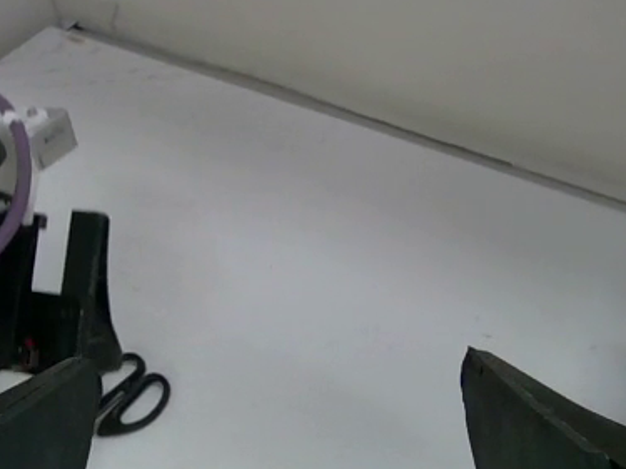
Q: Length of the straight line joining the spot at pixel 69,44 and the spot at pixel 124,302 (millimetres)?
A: 432 mm
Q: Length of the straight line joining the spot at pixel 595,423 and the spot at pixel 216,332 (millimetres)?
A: 437 mm
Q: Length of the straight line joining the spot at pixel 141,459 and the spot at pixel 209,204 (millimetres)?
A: 250 mm
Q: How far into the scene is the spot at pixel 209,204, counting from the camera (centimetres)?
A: 61.5 cm
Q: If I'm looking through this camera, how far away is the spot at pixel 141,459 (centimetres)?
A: 44.8 cm
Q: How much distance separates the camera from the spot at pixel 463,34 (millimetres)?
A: 579 mm
